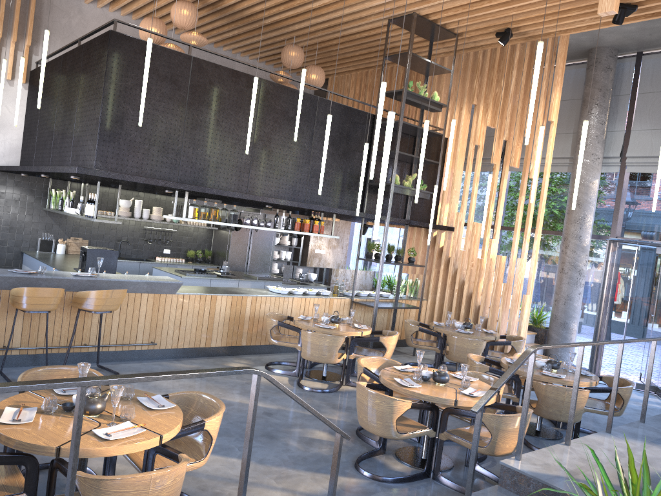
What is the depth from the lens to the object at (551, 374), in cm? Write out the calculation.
Edges: (537, 371), (565, 377)
Actual size parallel to the image plane ≈ 31.5 cm
Apparent size = √((565 − 537)² + (377 − 371)²) = 29 px
Focal length ≈ 570 px
Depth = focal length × actual size ÷ apparent size = 570 × 31.5 ÷ 29 = 619.1 cm
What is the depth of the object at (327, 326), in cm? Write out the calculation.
Edges: (314, 324), (336, 327)
Actual size parallel to the image plane ≈ 29.5 cm
Apparent size = √((336 − 314)² + (327 − 324)²) = 22 px
Depth = focal length × actual size ÷ apparent size = 570 × 29.5 ÷ 22 = 764.3 cm
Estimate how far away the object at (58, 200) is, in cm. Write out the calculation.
Edges: (58, 190), (58, 210)
Actual size parallel to the image plane ≈ 37.4 cm
Apparent size = 210 − 190 = 20 px
Depth = focal length × actual size ÷ apparent size = 570 × 37.4 ÷ 20 = 1065.9 cm
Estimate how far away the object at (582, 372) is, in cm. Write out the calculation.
Edges: (574, 370), (595, 375)
Actual size parallel to the image plane ≈ 25.6 cm
Apparent size = √((595 − 574)² + (375 − 370)²) = 22 px
Depth = focal length × actual size ÷ apparent size = 570 × 25.6 ÷ 22 = 663.3 cm
